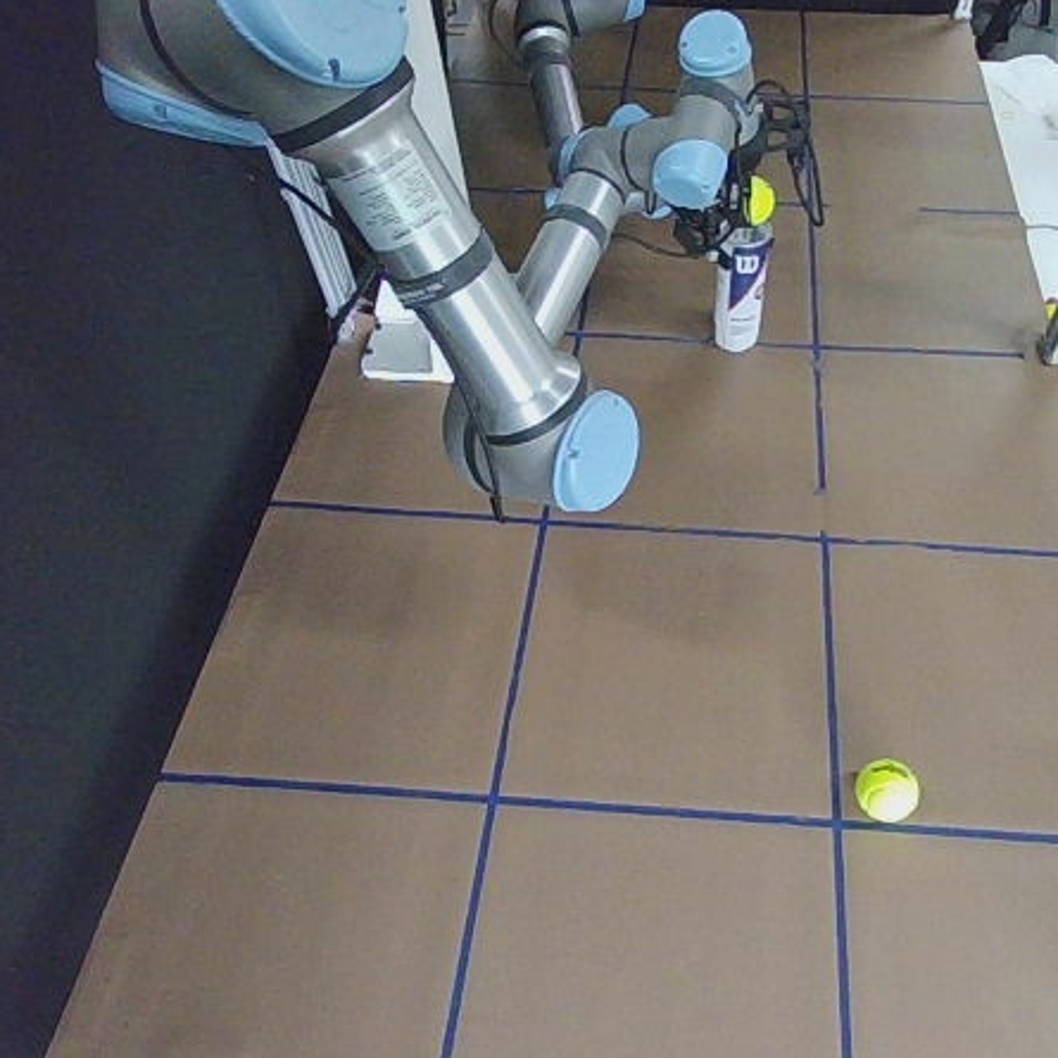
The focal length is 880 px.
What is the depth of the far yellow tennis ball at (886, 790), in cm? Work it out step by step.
Actual size ≈ 6.8 cm
Opposite edges: (864, 768), (908, 812)
Size in the image = √((908 - 864)² + (812 - 768)²) = 62 px
Distance = focal length · actual size / size in the image = 880 · 6.8 / 62 = 96.5 cm
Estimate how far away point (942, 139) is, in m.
1.844
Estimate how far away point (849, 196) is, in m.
1.713
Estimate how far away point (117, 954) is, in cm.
92.8
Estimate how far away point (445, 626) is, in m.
1.158
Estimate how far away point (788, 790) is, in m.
1.031
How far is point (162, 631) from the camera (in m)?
1.200
